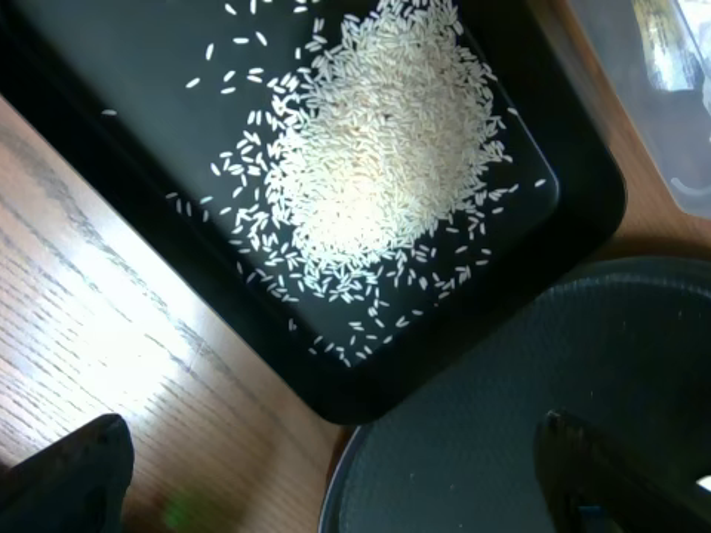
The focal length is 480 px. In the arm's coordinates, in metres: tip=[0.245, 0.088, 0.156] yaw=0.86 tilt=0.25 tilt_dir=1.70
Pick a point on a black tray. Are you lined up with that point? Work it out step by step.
Black tray: at (73, 57)
Spot straight below the gripper: (284, 245)
Error right in the picture ≈ -0.093 m
Error up in the picture ≈ 0.091 m
Picture right, in the arm's axes = (cos(yaw), sin(yaw)) = (cos(0.86), sin(0.86)) = (0.652, 0.758)
Picture up, in the arm's axes = (-sin(yaw), cos(yaw)) = (-0.758, 0.652)
Move = error right * picture right + error up * picture up = -0.093 * (0.652, 0.758) + 0.091 * (-0.758, 0.652) = (-0.130, -0.011) m
Goal = tip + move = (0.245, 0.088) + (-0.130, -0.011) = (0.115, 0.077) m
Distance to move = sqrt((-0.130)^2 + (-0.011)^2) = 0.130 m
Lined up (within 0.02 m)? 0.130 >= 0.02, so no
